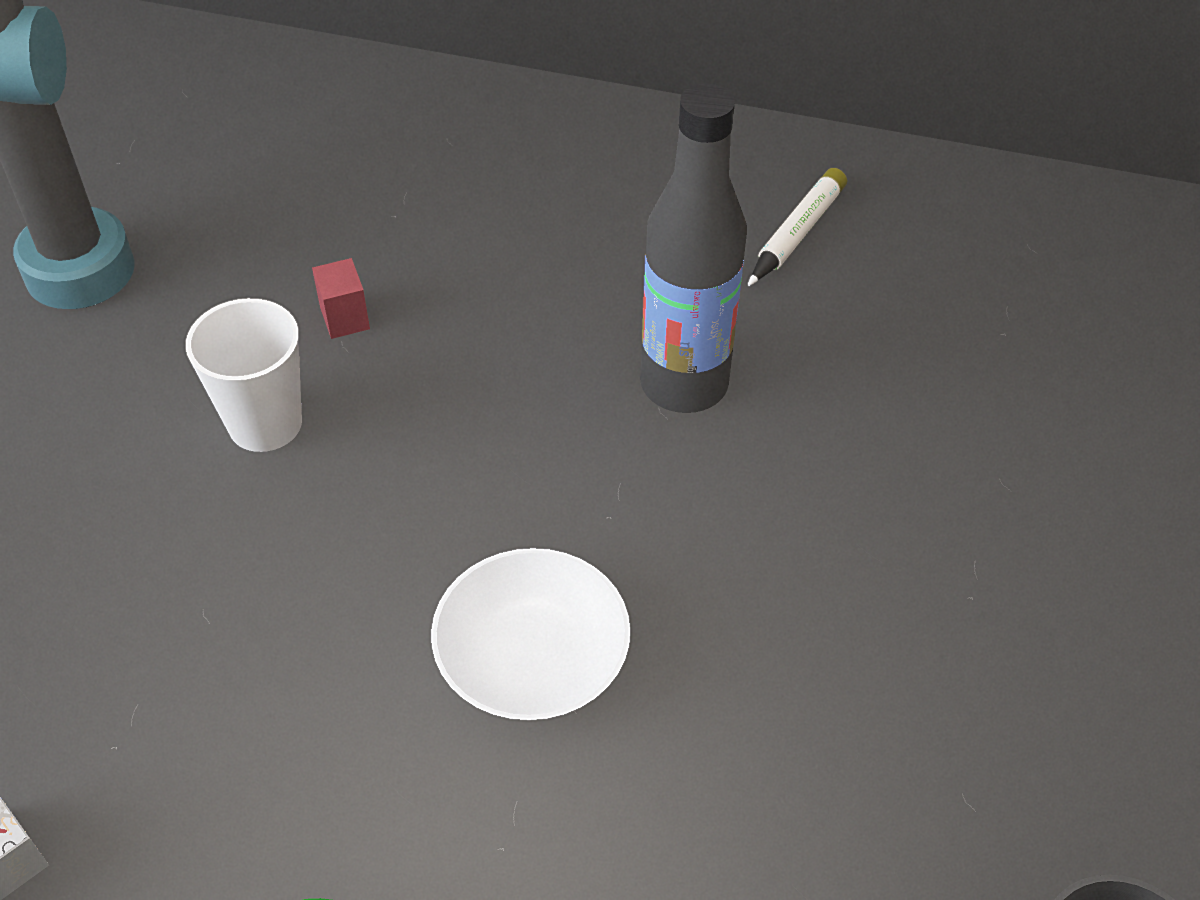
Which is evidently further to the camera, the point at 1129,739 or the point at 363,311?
the point at 363,311

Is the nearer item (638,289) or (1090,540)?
(1090,540)

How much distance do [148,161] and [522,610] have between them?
1.656 feet

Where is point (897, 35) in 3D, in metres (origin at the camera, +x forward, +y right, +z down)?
(1.066, 0.221, -0.308)

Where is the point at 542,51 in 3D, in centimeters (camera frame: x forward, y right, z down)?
(116.2, -4.7, -32.3)

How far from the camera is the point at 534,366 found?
3.196ft

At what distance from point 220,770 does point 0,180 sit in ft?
1.780

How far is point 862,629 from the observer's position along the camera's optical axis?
84.7 centimetres

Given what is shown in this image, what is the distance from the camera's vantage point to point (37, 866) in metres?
0.745

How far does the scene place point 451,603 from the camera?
2.726ft

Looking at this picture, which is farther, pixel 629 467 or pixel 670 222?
pixel 629 467

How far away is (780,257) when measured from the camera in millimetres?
1022

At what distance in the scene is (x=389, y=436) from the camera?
935mm

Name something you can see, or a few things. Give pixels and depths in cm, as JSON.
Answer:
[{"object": "cup", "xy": [244, 350], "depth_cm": 92.1}, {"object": "bottle", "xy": [694, 262], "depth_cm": 84.2}]

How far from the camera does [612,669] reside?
2.633 feet

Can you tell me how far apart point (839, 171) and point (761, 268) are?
119mm

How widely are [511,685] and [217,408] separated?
26.0 cm

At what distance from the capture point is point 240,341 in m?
0.916
